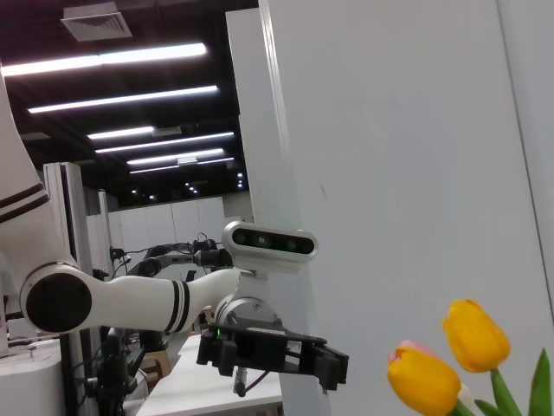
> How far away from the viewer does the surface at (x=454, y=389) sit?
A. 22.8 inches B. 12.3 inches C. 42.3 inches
B
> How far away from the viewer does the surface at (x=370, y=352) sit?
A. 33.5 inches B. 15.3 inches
A
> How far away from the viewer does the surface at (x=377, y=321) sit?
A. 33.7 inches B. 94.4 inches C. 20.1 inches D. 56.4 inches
A
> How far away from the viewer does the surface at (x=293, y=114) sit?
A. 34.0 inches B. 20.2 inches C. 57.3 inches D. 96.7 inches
A
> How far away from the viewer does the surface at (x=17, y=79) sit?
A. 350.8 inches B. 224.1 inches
B
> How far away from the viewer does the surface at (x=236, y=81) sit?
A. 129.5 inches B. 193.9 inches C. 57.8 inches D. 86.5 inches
C
